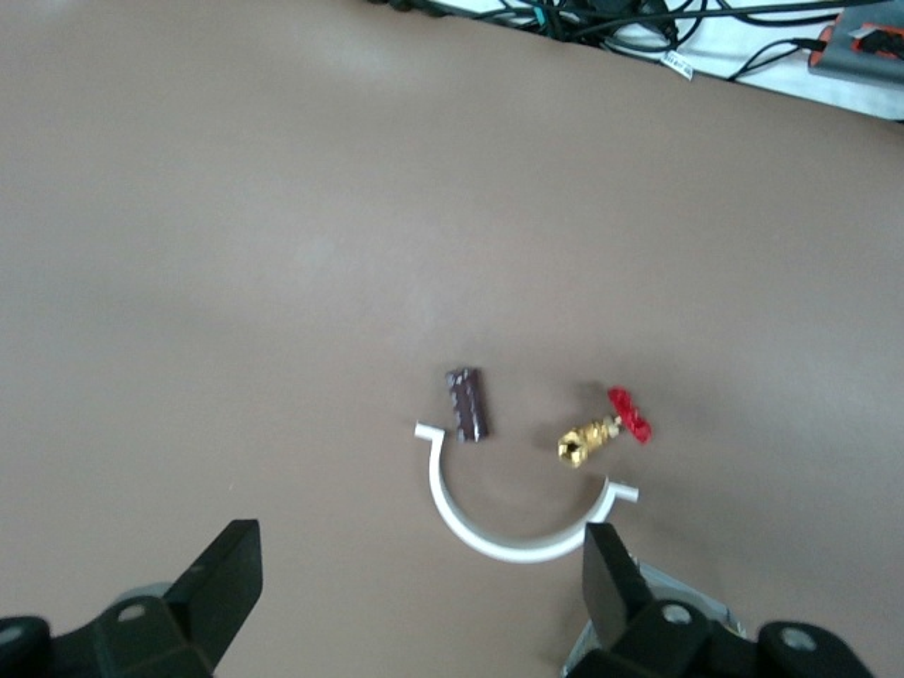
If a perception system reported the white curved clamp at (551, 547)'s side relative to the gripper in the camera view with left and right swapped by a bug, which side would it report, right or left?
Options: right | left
left
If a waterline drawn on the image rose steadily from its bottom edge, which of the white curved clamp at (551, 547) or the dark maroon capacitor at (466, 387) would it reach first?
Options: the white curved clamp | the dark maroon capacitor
the white curved clamp
